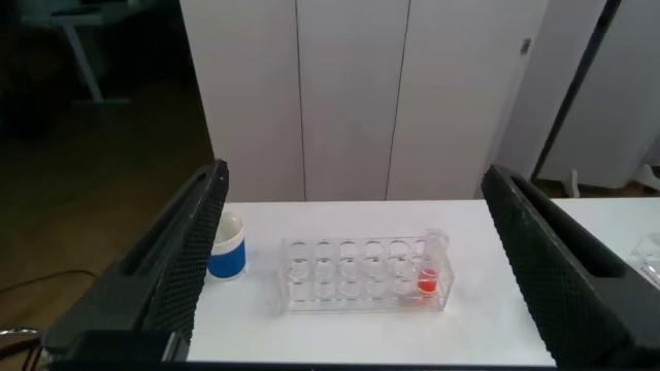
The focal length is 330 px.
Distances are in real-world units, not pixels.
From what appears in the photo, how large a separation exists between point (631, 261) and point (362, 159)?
1087mm

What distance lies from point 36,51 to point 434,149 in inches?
122.43

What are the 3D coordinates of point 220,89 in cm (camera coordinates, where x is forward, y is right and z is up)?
(113.9, -35.7, 32.6)

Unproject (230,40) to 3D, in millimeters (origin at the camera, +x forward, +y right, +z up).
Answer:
(1078, -305, 466)

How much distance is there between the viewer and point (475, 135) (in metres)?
1.201

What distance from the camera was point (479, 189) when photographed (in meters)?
1.284

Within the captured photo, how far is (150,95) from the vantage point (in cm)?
313.2

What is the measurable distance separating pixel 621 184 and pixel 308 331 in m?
2.041

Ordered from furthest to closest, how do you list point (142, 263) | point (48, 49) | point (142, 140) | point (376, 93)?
point (48, 49), point (142, 140), point (376, 93), point (142, 263)

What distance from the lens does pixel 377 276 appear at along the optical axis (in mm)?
451

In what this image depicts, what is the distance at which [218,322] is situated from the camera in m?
0.470

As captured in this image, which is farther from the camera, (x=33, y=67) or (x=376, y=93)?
(x=33, y=67)

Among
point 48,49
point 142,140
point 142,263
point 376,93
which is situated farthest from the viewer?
point 48,49

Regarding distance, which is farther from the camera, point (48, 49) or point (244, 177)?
point (48, 49)

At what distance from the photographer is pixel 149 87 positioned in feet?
10.728

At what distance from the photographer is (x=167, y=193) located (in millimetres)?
1960

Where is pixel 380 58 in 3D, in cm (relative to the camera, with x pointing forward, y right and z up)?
(126.4, 21.1, 47.9)

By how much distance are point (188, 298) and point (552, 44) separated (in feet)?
4.649

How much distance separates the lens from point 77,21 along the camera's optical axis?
2.722 metres

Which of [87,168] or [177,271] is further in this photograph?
[87,168]

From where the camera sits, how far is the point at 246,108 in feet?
4.072

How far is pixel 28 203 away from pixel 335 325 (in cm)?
223.8

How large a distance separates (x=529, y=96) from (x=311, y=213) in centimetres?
106.4
